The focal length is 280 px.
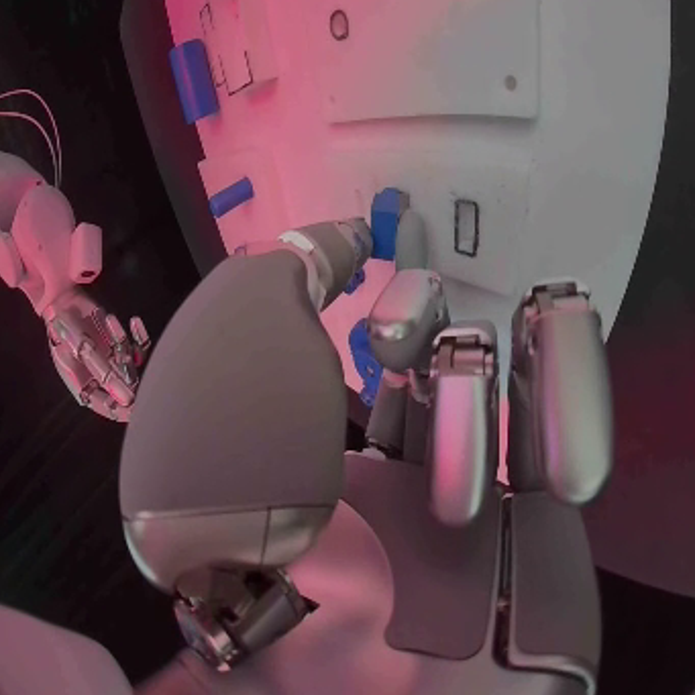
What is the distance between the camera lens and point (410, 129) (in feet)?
0.368

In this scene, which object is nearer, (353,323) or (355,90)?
(355,90)

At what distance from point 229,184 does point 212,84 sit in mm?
74

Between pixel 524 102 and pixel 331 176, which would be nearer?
pixel 524 102

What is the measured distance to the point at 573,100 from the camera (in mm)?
64

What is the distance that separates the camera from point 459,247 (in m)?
0.126

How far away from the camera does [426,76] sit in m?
0.089

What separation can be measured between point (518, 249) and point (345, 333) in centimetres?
16.4

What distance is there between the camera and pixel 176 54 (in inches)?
5.78

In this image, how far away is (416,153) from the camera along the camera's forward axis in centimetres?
11.5

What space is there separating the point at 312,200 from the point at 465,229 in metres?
0.107

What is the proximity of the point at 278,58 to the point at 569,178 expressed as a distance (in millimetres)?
169

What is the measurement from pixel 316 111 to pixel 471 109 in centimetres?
9.2

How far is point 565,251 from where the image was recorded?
0.098 m

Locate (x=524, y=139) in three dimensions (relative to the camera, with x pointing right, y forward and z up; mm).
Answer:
(72, 85, 64)

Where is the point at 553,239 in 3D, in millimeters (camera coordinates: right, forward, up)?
(91, 99, 35)

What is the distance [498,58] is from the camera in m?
0.070

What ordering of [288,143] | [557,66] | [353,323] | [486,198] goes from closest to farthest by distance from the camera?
[557,66] → [486,198] → [288,143] → [353,323]

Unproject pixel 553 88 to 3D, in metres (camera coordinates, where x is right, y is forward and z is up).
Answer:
(0.077, 0.067, 0.074)

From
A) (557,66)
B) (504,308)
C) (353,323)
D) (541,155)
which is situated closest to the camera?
(557,66)

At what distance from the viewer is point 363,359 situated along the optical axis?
223mm

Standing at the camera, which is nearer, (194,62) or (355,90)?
(355,90)

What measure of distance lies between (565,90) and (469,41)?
4.0 centimetres
